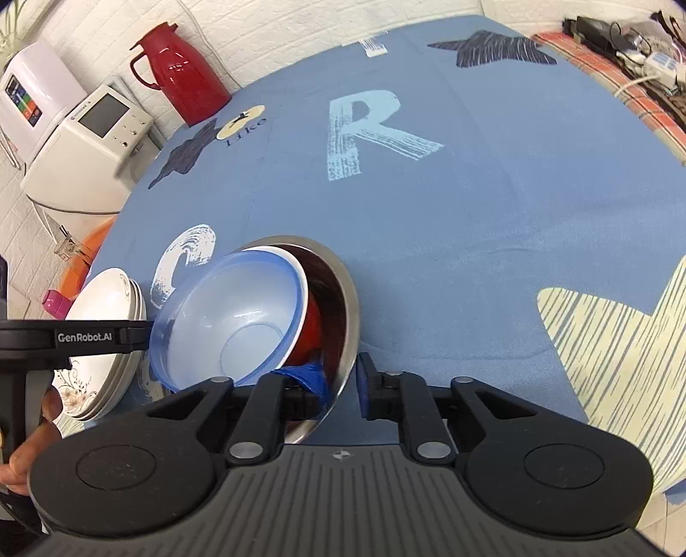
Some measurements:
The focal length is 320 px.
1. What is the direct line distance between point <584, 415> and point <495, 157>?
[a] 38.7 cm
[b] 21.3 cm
[b] 21.3 cm
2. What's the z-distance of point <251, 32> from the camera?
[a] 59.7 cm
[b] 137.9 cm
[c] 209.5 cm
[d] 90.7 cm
[a] 59.7 cm
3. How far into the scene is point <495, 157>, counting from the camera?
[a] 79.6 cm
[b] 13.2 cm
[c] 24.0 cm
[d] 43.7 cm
[c] 24.0 cm
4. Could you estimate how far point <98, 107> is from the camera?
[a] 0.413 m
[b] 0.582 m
[b] 0.582 m
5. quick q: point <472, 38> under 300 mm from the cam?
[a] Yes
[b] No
[b] No
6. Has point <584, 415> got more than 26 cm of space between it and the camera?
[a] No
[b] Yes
[a] No
